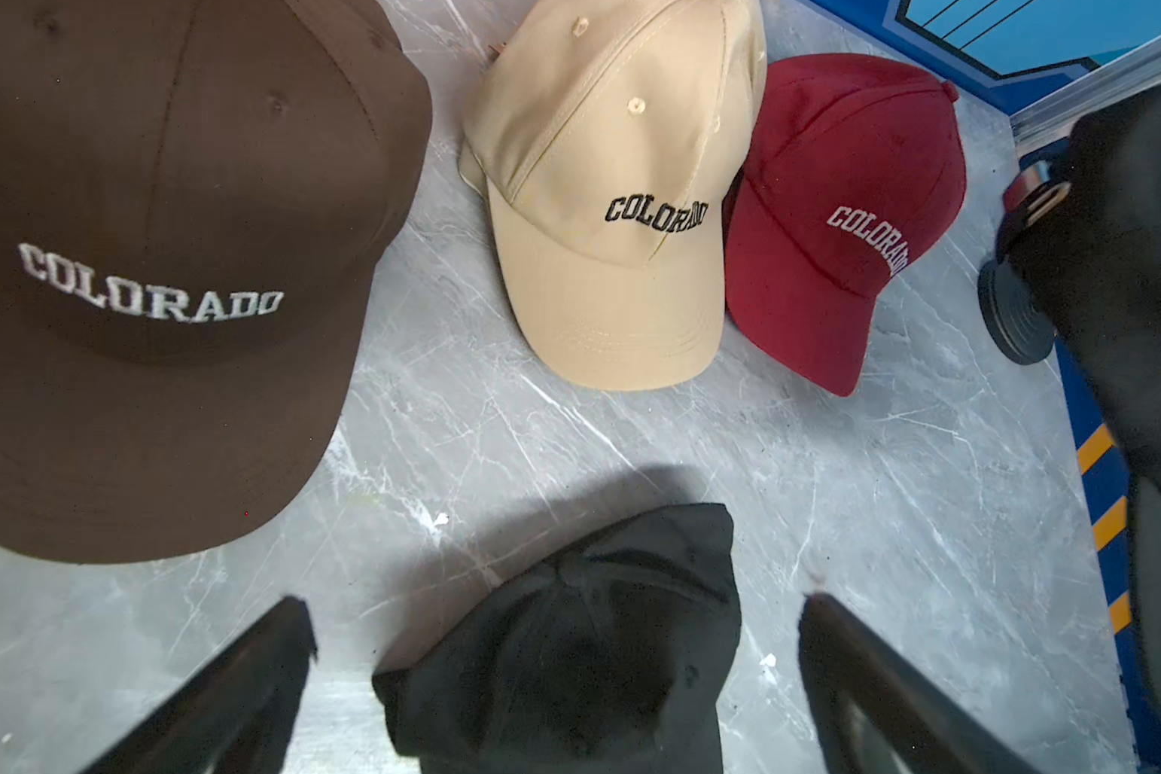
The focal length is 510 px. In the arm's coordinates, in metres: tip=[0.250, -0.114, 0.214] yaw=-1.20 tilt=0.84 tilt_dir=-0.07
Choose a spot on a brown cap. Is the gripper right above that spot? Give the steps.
Brown cap: pixel (150, 99)
Spot straight below the gripper: (399, 536)
Gap right in the picture ≈ -0.101 m
Gap up in the picture ≈ 0.128 m
Picture right, in the arm's axes = (cos(yaw), sin(yaw)) = (cos(-1.20), sin(-1.20)) = (0.362, -0.932)
Picture up, in the arm's axes = (-sin(yaw), cos(yaw)) = (0.932, 0.362)
Move = gap right × picture right + gap up × picture up = -0.101 × (0.362, -0.932) + 0.128 × (0.932, 0.362) = (0.083, 0.140) m
Goal = tip + move = (0.250, -0.114) + (0.083, 0.140) = (0.333, 0.026) m
Length of the move = √(0.083² + 0.140²) = 0.163 m
Lined up (within 0.02 m)? 0.163 ≥ 0.02, so no
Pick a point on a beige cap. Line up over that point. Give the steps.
Beige cap: pixel (617, 99)
Spot straight below the gripper: (399, 536)
Gap right in the picture ≈ 0.075 m
Gap up in the picture ≈ 0.201 m
Picture right, in the arm's axes = (cos(yaw), sin(yaw)) = (cos(-1.20), sin(-1.20)) = (0.362, -0.932)
Picture up, in the arm's axes = (-sin(yaw), cos(yaw)) = (0.932, 0.362)
Move = gap right × picture right + gap up × picture up = 0.075 × (0.362, -0.932) + 0.201 × (0.932, 0.362) = (0.214, 0.003) m
Goal = tip + move = (0.250, -0.114) + (0.214, 0.003) = (0.464, -0.111) m
Length of the move = √(0.214² + 0.003²) = 0.214 m
Lined up to begin with (within 0.02 m)? 0.214 ≥ 0.02, so no
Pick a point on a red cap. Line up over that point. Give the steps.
Red cap: pixel (854, 187)
Spot straight below the gripper: (399, 536)
Gap right in the picture ≈ 0.284 m
Gap up in the picture ≈ 0.216 m
Picture right, in the arm's axes = (cos(yaw), sin(yaw)) = (cos(-1.20), sin(-1.20)) = (0.362, -0.932)
Picture up, in the arm's axes = (-sin(yaw), cos(yaw)) = (0.932, 0.362)
Move = gap right × picture right + gap up × picture up = 0.284 × (0.362, -0.932) + 0.216 × (0.932, 0.362) = (0.304, -0.186) m
Goal = tip + move = (0.250, -0.114) + (0.304, -0.186) = (0.554, -0.300) m
Length of the move = √(0.304² + (-0.186)²) = 0.356 m
Lined up to begin with (within 0.02 m)? 0.356 ≥ 0.02, so no
